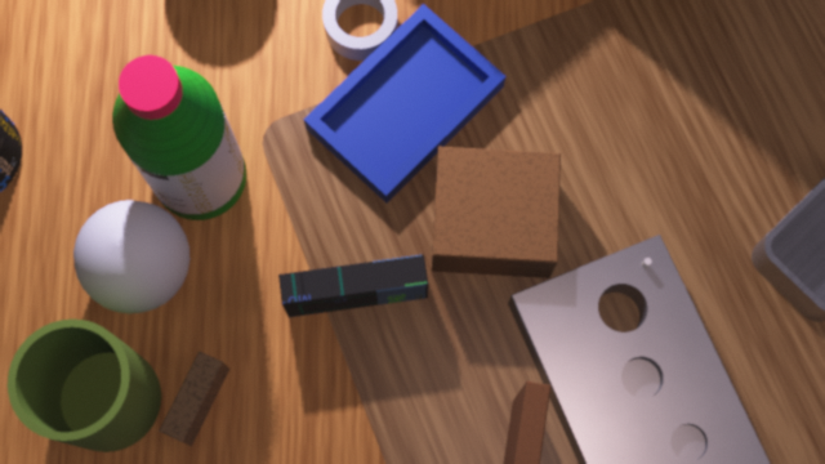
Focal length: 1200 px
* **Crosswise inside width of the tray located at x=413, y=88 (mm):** 57
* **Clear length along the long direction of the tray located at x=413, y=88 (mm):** 94
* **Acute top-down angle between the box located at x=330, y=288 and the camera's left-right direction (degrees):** 8
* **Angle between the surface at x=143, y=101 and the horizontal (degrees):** 0
